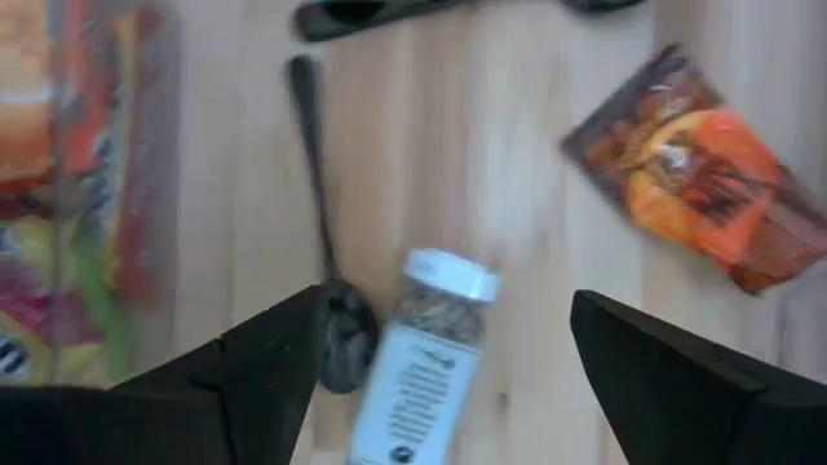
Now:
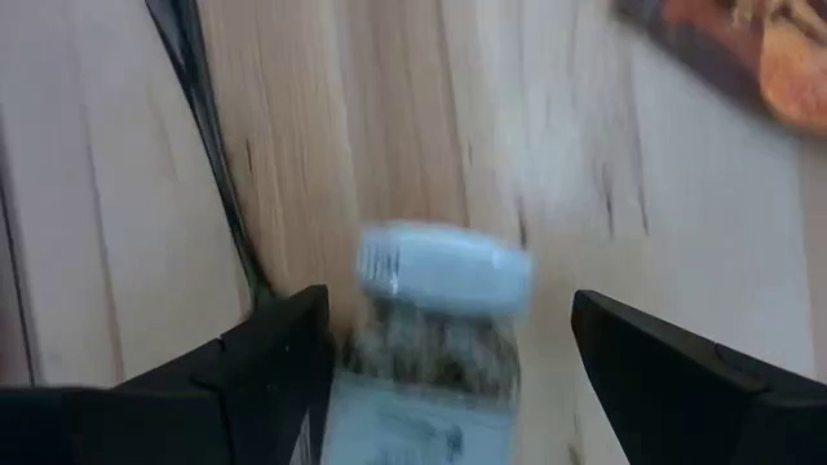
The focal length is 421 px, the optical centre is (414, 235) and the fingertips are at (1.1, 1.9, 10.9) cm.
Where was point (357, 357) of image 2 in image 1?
[401, 314]
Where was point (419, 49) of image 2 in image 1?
[450, 148]
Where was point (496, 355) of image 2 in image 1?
[474, 322]
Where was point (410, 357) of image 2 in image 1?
[430, 319]
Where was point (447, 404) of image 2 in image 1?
[446, 346]
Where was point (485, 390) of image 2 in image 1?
[466, 340]
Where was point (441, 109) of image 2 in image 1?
[458, 183]
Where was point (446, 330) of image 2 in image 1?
[451, 307]
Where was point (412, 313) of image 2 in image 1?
[435, 296]
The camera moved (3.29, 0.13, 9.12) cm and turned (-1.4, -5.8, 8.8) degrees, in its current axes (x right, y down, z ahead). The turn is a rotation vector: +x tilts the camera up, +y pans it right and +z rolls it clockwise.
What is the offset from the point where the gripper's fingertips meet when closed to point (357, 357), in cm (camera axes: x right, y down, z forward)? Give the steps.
Match in image 1: (401, 314)
Lens distortion: small
With the camera's turn undone = (401, 314) rotated by (1.4, 5.8, -8.8) degrees = (455, 301)
Parallax in x = 455 - 357 = 98 px
Pixels from centre = 455 - 414 = 41 px
Depth = (focal length × move right - pixels from centre × move ahead) / parallax = (421 × 3.29 - 41 × 9.12) / 98 = (1385.09 - 373.92) / 98 = 1011.17 / 98 = 10.3 cm
Right of the camera = (x - centre x) × depth / focal length = (357 - 414) × 10.3 / 421 = -1.4 cm
Down from the camera = (y - centre y) × depth / focal length = (357 - 235) × 10.3 / 421 = 3.0 cm
Offset = (right, down, depth) - fingertips = (-1.4, 3.0, 10.3) - (1.1, 1.9, 10.9) = (-2.5, 1.1, -0.6) cm
Is that point where the fingertips would close? maybe
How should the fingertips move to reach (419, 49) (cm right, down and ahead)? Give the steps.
Match in image 1: (450, 148)
Lens distortion: small
With the camera's turn undone = (450, 148) rotated by (1.4, 5.8, -8.8) degrees = (479, 128)
Parallax in y = 128 - 49 = 79 px
Pixels from centre = 128 - 235 = -107 px
Depth = (focal length × move down - pixels from centre × move ahead) / parallax = (421 × 0.13 - (-107) × 9.12) / 79 = (54.73 - (-975.84)) / 79 = 1030.57 / 79 = 13.0 cm
Right of the camera = (x - centre x) × depth / focal length = (419 - 414) × 13.0 / 421 = 0.2 cm
Down from the camera = (y - centre y) × depth / focal length = (49 - 235) × 13.0 / 421 = -5.7 cm
Offset = (right, down, depth) - fingertips = (0.2, -5.7, 13.0) - (1.1, 1.9, 10.9) = (-0.9, -7.6, 2.1) cm
Is that point where the fingertips would close? no
